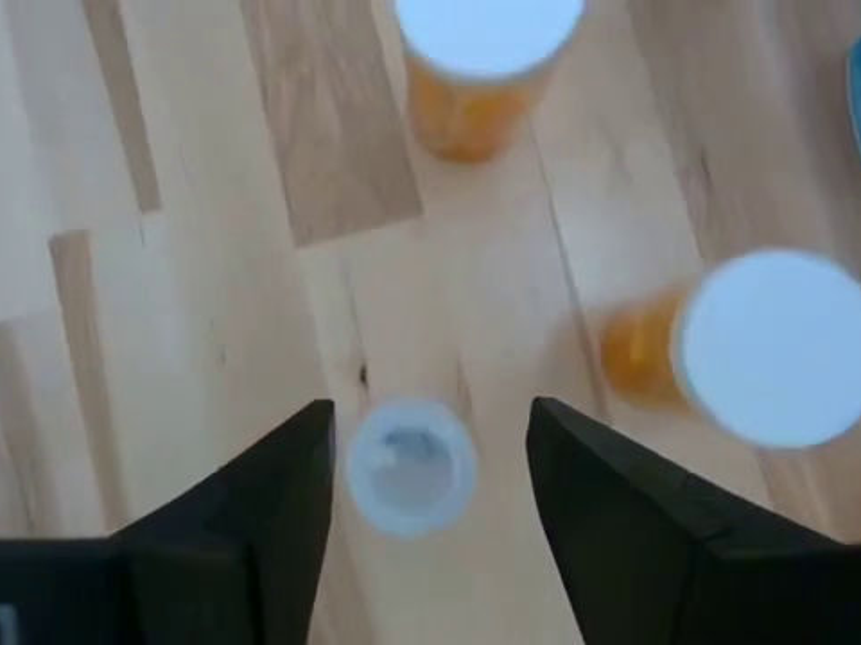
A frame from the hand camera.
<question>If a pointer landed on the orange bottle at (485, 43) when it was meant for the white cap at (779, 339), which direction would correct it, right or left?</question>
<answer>right</answer>
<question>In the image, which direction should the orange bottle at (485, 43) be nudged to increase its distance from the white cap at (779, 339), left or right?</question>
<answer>left</answer>
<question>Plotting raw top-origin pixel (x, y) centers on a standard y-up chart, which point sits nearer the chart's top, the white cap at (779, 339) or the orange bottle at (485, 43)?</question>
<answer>the white cap</answer>
